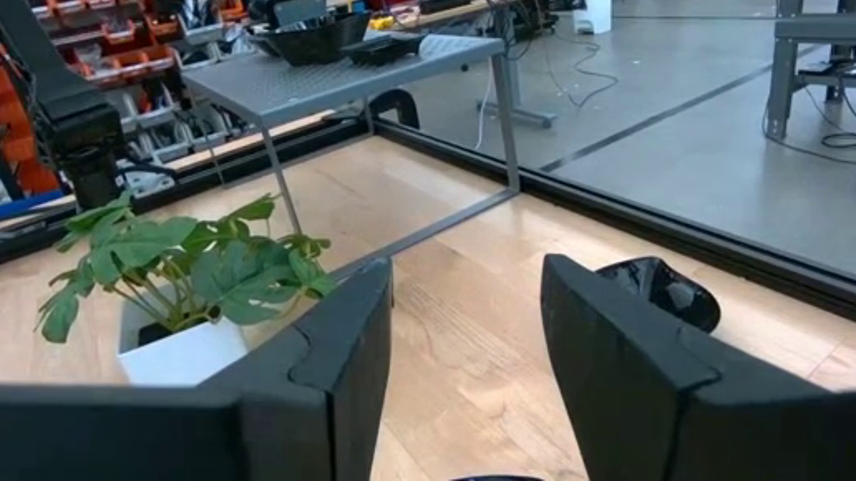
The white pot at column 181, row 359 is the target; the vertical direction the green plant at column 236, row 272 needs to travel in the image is down.
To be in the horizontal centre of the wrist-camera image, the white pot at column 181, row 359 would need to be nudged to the right.
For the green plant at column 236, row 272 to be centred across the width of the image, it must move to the right.
